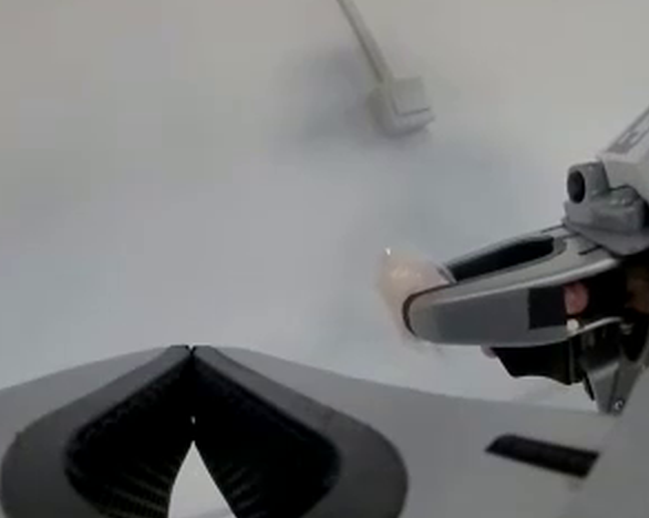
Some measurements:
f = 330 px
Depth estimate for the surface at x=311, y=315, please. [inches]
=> About 21.7 inches from the camera.
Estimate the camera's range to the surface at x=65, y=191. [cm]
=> That's 44.4 centimetres.
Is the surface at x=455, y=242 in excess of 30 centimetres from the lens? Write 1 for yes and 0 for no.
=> 1
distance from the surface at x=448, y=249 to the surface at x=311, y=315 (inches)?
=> ~10.4 inches
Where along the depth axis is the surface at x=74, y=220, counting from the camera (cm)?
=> About 45.0 centimetres.
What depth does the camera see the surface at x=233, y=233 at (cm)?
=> Depth: 52.0 centimetres.
